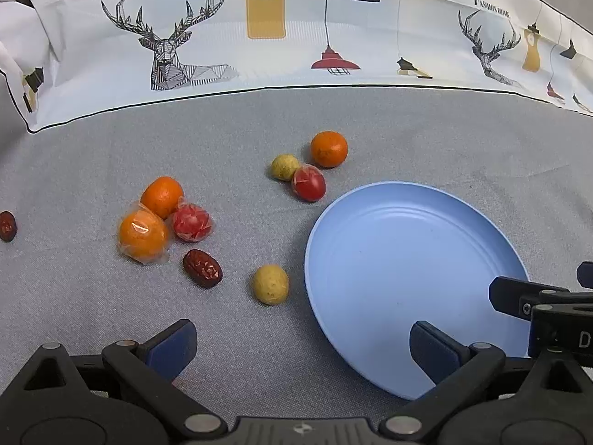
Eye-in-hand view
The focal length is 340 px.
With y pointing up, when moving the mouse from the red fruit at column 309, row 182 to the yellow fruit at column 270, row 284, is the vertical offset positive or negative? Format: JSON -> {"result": "negative"}
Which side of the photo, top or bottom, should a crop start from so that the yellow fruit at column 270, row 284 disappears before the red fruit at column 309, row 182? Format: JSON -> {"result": "bottom"}
